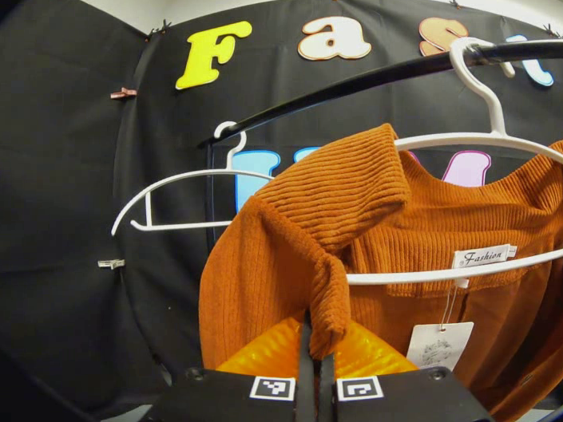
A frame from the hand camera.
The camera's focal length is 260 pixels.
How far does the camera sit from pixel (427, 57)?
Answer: 0.143 m
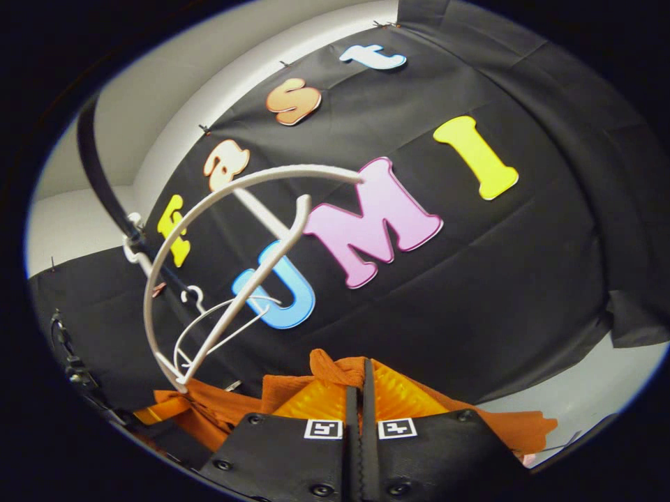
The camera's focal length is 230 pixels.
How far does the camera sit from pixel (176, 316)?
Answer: 0.928 m
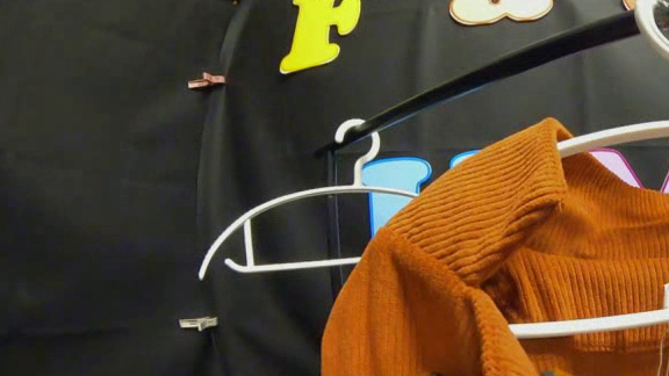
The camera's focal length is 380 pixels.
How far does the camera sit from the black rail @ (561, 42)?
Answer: 0.184 m
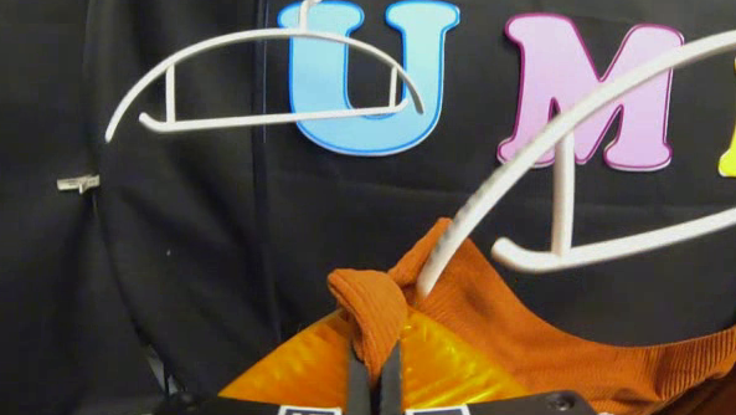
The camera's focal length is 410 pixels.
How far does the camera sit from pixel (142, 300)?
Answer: 0.929 m
